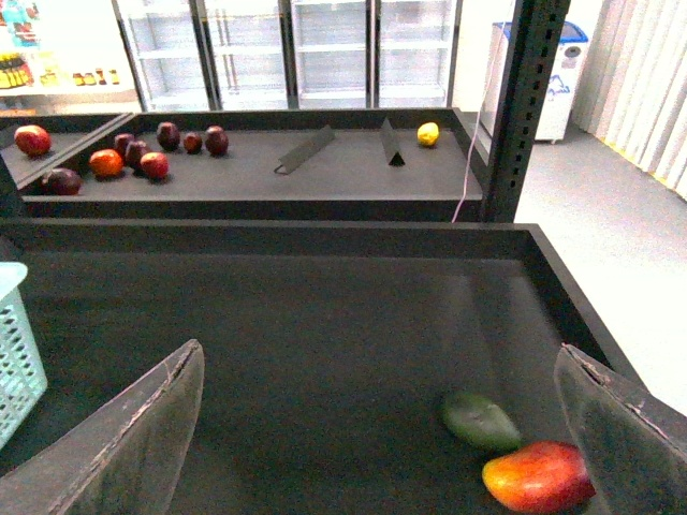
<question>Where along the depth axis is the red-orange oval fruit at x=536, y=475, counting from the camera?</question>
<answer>The red-orange oval fruit at x=536, y=475 sits about 43.0 cm away.</answer>
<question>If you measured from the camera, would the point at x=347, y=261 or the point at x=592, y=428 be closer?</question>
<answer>Closer: the point at x=592, y=428</answer>
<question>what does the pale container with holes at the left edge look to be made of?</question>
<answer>probably plastic</answer>
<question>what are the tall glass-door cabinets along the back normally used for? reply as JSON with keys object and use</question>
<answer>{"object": "glass-door display fridges", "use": "keeping food and drinks cold while on display"}</answer>
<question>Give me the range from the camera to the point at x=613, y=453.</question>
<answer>The point at x=613, y=453 sits about 8.1 cm away.</answer>
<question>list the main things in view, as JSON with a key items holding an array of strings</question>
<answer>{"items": ["two gripper fingers", "large black bin in front", "black bin behind it with red, orange and yellow fruit", "red-orange oval fruit", "dark green oval fruit or vegetable", "pale perforated basket", "black perforated post", "thin pale cable", "glass-door cabinets", "white and blue chest unit"]}</answer>
